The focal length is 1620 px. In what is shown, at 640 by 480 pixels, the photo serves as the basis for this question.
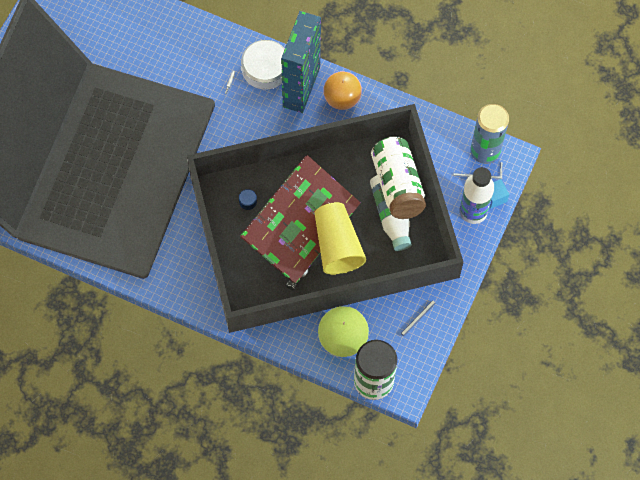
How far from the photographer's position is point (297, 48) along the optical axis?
2692 millimetres

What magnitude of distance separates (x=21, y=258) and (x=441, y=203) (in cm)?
123.6

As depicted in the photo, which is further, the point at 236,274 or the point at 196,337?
the point at 196,337

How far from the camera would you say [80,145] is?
2811 millimetres

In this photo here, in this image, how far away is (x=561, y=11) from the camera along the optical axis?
382.9 cm

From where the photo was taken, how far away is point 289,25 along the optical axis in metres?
3.81

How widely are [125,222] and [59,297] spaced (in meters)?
0.84

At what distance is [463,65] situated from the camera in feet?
12.38

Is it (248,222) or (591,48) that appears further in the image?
(591,48)

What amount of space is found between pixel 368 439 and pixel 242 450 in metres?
0.27

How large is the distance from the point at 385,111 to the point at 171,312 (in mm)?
500

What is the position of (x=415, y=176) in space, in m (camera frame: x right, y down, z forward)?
(0.158, -0.105, 2.688)

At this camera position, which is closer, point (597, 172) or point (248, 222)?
point (248, 222)

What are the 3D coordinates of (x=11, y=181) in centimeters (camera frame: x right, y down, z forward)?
(-51.7, -9.8, 271.7)

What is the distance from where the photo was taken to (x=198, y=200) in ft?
8.88

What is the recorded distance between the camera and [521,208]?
3.64m

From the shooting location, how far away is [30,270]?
3575 millimetres
